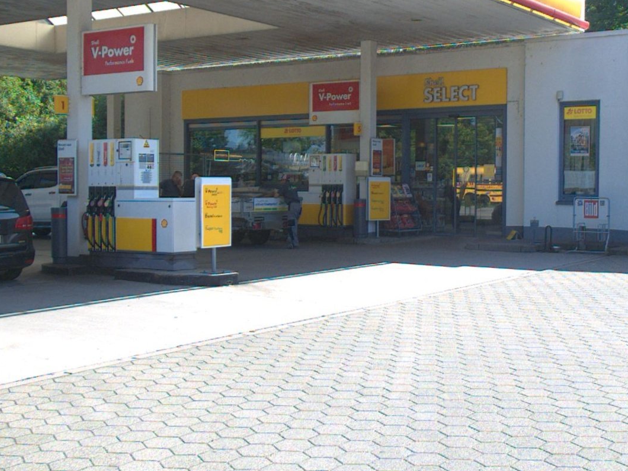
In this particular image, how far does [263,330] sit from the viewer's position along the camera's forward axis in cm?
1009

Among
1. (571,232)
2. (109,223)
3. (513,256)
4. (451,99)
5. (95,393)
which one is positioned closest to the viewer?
(95,393)

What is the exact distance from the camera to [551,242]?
20.6m

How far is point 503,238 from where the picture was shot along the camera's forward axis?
2170 centimetres

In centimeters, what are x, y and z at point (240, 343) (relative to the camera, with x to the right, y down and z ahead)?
(-71, 100, 936)

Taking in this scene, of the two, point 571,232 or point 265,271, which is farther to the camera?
point 571,232

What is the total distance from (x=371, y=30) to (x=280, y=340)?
13.2 m

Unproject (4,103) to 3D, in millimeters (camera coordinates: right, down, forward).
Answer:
(-11411, -4644, 36052)

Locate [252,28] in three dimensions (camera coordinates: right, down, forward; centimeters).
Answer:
(-139, -450, 2183)

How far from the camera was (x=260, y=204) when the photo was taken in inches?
837

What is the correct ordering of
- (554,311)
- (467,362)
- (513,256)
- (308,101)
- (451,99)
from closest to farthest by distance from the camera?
(467,362) → (554,311) → (513,256) → (451,99) → (308,101)

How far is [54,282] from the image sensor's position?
14537 mm

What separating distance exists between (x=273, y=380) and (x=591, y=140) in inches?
590

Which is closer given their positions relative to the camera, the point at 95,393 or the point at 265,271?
the point at 95,393

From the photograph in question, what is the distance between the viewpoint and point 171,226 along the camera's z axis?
14670mm

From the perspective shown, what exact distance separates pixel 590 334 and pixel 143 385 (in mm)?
4631

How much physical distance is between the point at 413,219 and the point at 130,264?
9957 mm

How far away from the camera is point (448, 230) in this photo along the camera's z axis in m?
26.3

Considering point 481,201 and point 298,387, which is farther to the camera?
point 481,201

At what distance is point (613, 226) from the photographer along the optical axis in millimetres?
20437

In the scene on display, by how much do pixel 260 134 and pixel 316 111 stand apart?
10.7ft

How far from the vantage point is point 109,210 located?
15.4 m

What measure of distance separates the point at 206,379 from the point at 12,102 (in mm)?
32149
